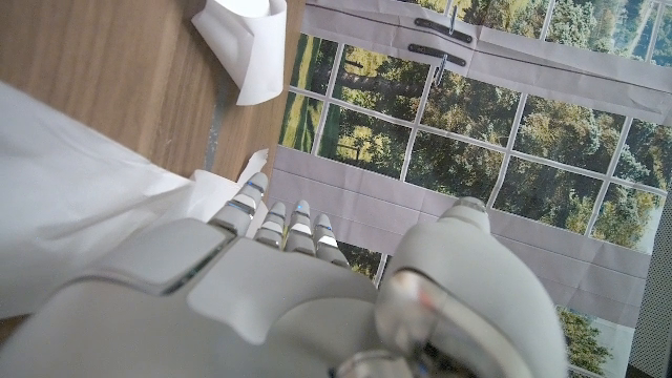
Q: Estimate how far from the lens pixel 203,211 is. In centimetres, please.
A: 24 centimetres
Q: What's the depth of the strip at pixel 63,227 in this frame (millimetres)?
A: 86 millimetres
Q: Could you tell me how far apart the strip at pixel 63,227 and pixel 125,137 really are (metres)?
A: 0.08 metres
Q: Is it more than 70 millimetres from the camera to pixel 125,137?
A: yep
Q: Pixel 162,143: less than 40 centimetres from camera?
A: yep
